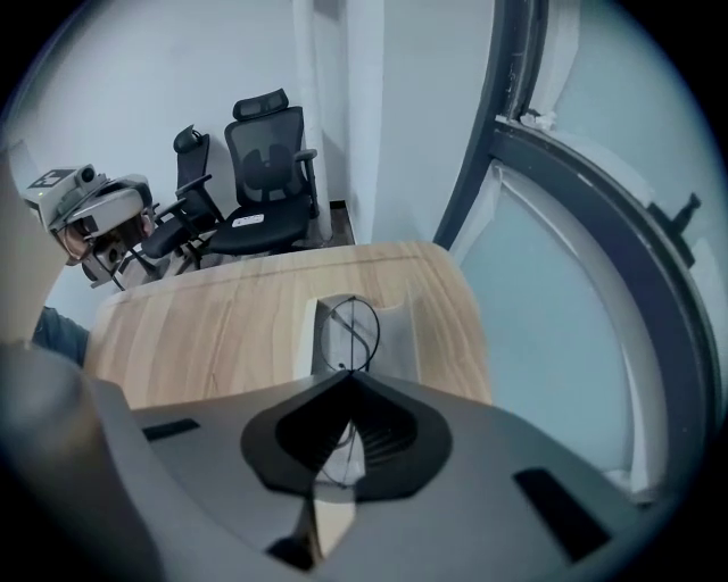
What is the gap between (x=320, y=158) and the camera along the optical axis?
85.8cm

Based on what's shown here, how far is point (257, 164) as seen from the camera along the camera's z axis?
0.816 meters

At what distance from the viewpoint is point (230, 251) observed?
0.673m

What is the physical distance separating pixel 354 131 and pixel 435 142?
19.81 inches

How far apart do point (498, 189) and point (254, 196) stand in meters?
1.273

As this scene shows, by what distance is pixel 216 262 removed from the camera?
1232 mm

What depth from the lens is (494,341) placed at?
1.551ft

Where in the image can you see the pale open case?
(397,332)

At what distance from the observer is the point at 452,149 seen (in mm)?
342

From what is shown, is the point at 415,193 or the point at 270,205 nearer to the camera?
the point at 415,193

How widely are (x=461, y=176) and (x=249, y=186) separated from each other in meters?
1.156

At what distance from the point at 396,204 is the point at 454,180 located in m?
0.192

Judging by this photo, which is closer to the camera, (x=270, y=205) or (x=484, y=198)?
(x=484, y=198)

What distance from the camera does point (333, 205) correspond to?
152.5cm

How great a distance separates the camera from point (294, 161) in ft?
2.794

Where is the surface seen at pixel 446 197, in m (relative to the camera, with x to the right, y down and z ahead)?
(0.274, -0.293, 0.467)

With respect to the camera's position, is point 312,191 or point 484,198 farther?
point 312,191

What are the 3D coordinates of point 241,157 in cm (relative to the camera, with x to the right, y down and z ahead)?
(-71.3, -81.3, 76.9)
